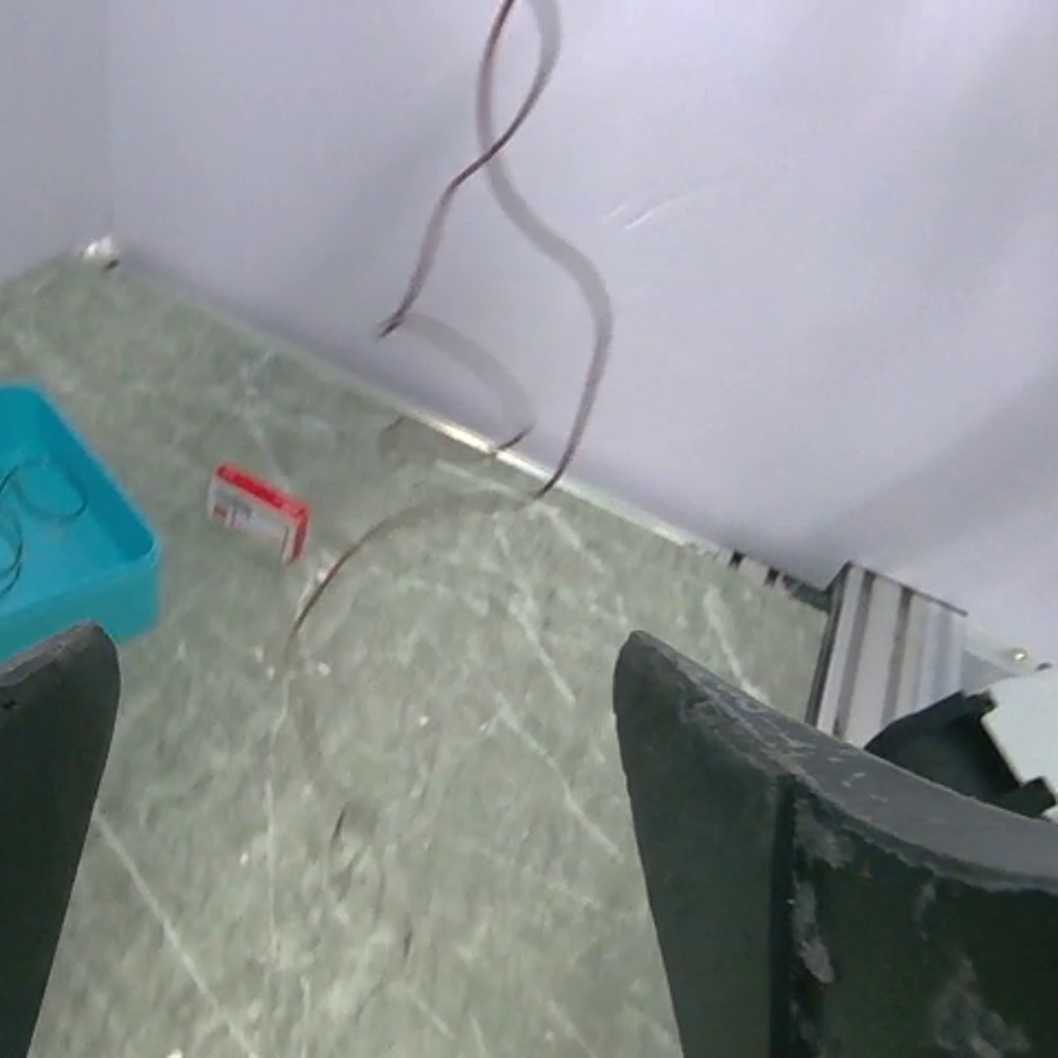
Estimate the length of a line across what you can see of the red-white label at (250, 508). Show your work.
True span ≈ 7.2 cm
Endpoints: (211, 487), (304, 537)
Span in the image = √((304 − 211)² + (537 − 487)²) = 106 px
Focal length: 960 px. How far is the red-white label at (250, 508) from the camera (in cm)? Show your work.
Depth = focal length × true span / span in the image = 960 × 7.2 / 106 = 65.2 cm
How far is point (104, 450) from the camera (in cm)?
67.3
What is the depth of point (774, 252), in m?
0.630
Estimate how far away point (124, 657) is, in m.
0.552
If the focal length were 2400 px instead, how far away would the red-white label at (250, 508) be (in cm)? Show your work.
Depth = focal length × true span / span in the image = 2400 × 7.2 / 106 = 163.0 cm
